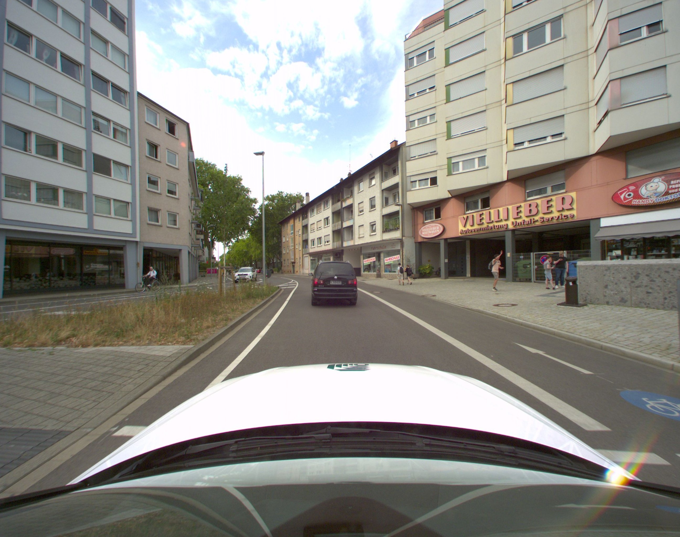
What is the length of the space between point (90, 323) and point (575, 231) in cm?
2698

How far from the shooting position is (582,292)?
28.1ft

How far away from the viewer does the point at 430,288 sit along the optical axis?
16.4 metres

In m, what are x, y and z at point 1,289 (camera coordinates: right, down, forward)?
(-18.54, 1.17, 13.72)

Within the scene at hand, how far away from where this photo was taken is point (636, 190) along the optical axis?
12.1 m

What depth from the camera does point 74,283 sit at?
61.9 ft

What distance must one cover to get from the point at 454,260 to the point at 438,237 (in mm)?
4612

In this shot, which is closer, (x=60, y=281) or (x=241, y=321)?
(x=241, y=321)

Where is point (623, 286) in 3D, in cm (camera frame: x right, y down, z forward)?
(846, 60, 771)

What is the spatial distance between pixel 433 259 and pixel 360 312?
2040cm

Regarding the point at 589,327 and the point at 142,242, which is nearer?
the point at 589,327

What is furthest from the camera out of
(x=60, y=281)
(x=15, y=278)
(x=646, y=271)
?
(x=60, y=281)

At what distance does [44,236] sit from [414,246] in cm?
2798

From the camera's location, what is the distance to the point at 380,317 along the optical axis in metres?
7.35

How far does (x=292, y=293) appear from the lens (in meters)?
13.5

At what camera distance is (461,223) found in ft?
67.6

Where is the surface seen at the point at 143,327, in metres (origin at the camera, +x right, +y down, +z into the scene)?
(-4.13, 1.22, 5.22)

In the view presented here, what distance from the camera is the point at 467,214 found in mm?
20099

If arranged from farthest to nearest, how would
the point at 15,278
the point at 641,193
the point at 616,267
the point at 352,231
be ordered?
the point at 352,231
the point at 15,278
the point at 641,193
the point at 616,267

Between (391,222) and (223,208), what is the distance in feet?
59.6

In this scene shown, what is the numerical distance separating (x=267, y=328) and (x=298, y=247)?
1896 inches

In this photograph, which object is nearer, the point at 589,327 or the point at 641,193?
the point at 589,327

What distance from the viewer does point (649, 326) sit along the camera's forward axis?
225 inches
